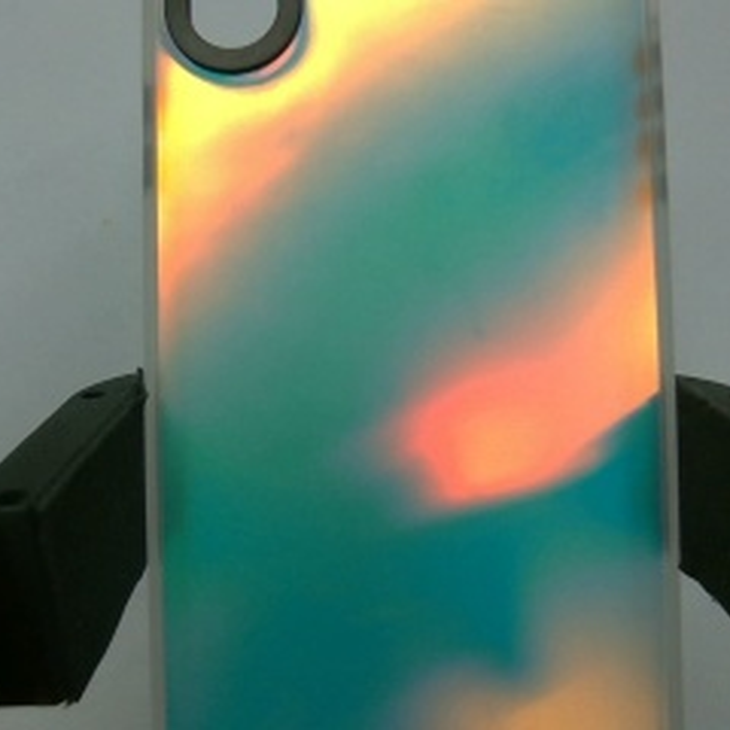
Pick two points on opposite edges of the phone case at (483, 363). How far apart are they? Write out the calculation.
Physical span ≈ 6.4 cm
Opposite edges: (153, 367), (667, 362)
Apparent span = √((667 - 153)² + (367 - 362)²) = 514 px
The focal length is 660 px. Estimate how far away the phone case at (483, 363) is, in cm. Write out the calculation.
Depth = focal length · physical span / apparent span = 660 · 6.4 / 514 = 8.2 cm
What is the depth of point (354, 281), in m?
0.080
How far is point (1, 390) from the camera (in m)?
0.171
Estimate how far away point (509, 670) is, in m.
0.084
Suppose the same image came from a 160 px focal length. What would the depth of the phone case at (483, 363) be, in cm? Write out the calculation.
Depth = focal length · physical span / apparent span = 160 · 6.4 / 514 = 2.0 cm
